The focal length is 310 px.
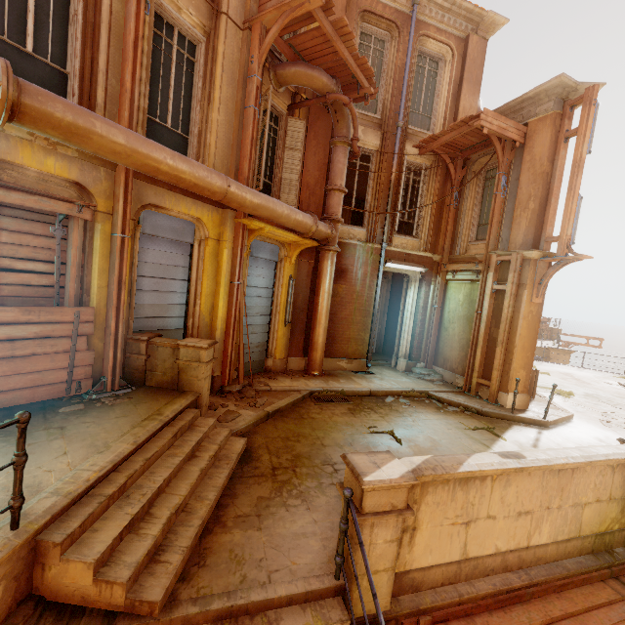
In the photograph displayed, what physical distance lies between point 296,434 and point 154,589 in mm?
3703

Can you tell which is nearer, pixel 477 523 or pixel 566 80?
pixel 477 523

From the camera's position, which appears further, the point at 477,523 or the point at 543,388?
the point at 543,388

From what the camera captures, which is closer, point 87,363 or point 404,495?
point 404,495

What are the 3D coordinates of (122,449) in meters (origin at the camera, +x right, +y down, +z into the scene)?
(-2.35, 1.70, 3.87)

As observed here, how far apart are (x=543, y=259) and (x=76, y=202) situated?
10731mm

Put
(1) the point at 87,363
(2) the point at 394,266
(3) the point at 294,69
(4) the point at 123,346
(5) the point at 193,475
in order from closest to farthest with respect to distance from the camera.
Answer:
(5) the point at 193,475 → (1) the point at 87,363 → (4) the point at 123,346 → (3) the point at 294,69 → (2) the point at 394,266

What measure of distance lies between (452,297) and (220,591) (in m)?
10.8

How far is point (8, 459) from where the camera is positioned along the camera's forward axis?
350cm

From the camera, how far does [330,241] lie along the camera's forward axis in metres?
9.67

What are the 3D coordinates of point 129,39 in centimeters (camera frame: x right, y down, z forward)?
(-297, -443, 507)

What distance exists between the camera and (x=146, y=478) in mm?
3848

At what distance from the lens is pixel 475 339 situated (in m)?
9.99

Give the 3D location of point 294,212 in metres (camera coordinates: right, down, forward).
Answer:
(-0.45, -2.50, 7.82)

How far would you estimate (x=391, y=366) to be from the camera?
12.6 metres

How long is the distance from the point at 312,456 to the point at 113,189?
5787 millimetres

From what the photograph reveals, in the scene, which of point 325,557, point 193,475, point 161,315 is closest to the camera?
point 325,557

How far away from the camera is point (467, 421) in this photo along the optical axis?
26.6 ft

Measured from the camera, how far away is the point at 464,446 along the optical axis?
261 inches

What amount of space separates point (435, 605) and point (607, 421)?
9534mm

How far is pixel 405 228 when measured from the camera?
44.7 feet

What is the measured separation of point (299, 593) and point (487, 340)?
351 inches

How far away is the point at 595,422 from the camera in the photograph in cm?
922
